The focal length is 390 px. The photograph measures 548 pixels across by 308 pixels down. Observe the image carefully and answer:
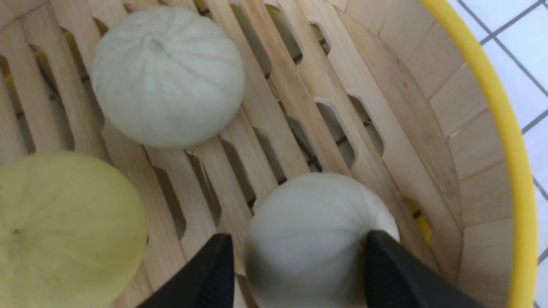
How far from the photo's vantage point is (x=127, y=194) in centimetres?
12.8

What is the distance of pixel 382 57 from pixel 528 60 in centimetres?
10.5

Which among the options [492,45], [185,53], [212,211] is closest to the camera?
[185,53]

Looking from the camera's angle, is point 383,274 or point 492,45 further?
point 492,45

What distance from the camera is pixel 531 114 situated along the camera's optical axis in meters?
0.207

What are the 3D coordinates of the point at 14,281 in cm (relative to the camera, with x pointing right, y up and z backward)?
(-7.1, -3.2, -10.4)

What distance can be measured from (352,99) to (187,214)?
0.283ft

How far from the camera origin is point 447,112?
0.150 m

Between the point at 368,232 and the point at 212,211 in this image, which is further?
the point at 212,211

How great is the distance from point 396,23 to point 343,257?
10.1cm

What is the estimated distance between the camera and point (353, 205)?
0.120 meters

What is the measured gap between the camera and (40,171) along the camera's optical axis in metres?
0.119

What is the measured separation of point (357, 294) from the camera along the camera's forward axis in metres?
0.112

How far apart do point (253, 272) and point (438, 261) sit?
0.073m

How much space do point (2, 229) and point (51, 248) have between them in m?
0.014

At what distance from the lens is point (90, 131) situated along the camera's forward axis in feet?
0.529

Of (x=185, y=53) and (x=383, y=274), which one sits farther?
(x=185, y=53)

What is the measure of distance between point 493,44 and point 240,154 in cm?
15.8

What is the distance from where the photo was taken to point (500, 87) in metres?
0.133

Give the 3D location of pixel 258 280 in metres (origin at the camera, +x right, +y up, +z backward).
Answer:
(-0.007, -0.035, -0.115)

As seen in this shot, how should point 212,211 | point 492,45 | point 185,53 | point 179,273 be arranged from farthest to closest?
point 492,45 > point 212,211 > point 185,53 > point 179,273

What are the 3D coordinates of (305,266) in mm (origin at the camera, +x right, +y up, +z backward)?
(7, -30, -110)

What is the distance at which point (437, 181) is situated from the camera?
15.3cm
